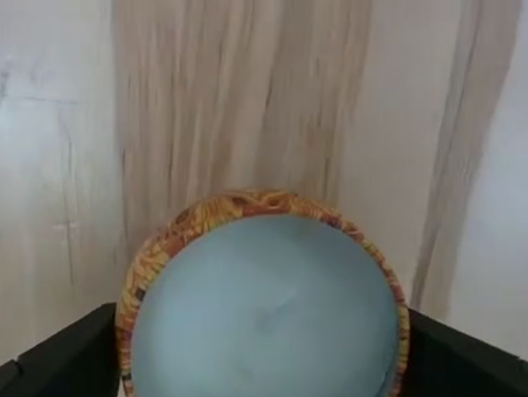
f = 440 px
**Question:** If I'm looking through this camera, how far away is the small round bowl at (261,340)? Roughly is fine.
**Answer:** 0.09 meters

